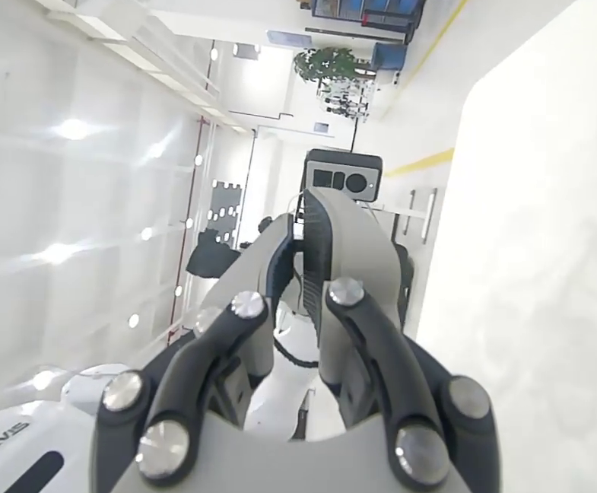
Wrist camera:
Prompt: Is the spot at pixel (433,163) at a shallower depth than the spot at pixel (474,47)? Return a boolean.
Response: False

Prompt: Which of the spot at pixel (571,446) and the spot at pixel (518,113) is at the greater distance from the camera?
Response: spot at pixel (518,113)

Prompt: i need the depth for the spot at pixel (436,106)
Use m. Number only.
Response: 3.25

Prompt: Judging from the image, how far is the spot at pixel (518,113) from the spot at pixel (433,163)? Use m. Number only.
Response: 2.81

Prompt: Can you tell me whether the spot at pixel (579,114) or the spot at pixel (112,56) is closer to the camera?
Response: spot at pixel (579,114)

